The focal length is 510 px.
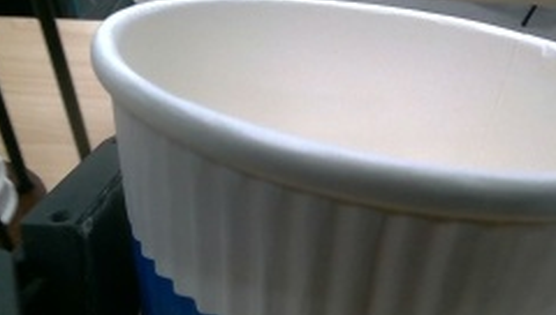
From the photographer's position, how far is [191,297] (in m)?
0.06

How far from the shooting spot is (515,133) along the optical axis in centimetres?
9.5

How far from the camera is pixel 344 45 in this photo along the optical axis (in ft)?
0.37

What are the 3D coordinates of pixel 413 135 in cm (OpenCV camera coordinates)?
(3.3, -0.5, 11.9)

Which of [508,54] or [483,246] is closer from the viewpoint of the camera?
[483,246]

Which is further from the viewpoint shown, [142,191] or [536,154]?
[536,154]

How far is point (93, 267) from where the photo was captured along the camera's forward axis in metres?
0.07

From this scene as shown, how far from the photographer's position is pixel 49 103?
357 millimetres

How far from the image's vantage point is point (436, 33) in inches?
4.44

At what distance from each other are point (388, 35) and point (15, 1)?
1.47 metres

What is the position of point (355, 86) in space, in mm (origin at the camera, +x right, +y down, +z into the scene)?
(18, -17, 117)

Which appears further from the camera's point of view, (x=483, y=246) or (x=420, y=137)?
(x=420, y=137)

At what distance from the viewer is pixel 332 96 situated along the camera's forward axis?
11.7 cm

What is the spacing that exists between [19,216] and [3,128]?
4.3 centimetres

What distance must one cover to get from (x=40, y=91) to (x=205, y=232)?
0.36m

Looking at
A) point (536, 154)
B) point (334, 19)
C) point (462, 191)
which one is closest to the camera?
point (462, 191)

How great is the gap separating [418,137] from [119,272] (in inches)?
2.89

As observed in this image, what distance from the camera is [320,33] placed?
11.1 centimetres

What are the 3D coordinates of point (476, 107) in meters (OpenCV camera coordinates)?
(0.043, -0.011, 0.106)

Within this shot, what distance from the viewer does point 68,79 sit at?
221mm

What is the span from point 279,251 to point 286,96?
0.07 m

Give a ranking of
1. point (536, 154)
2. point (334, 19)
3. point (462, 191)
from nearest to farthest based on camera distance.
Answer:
point (462, 191), point (536, 154), point (334, 19)
